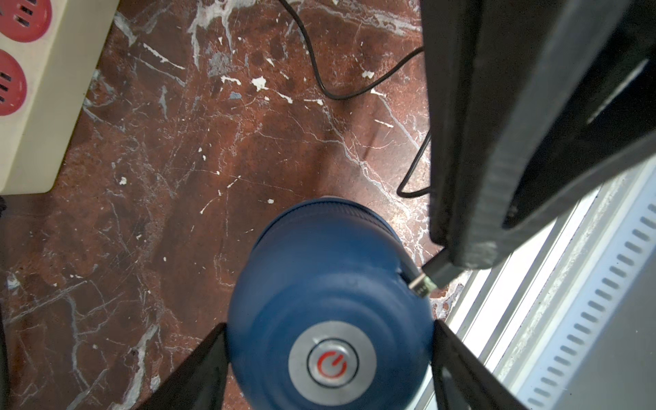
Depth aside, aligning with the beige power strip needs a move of 17 centimeters left and 10 centimeters up.
